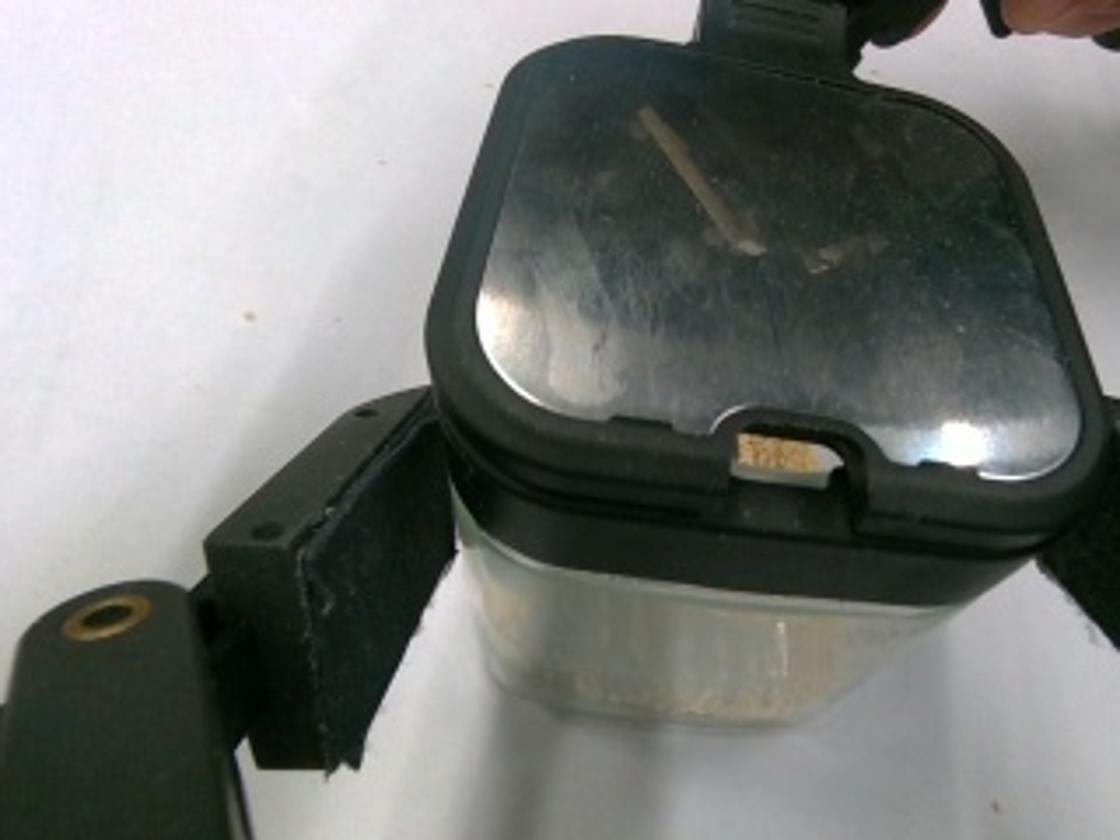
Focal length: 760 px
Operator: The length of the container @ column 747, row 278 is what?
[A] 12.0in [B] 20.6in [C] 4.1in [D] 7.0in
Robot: [C]
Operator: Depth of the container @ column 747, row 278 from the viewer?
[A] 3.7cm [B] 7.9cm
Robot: [B]
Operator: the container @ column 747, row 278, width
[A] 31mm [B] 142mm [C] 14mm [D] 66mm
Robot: [D]
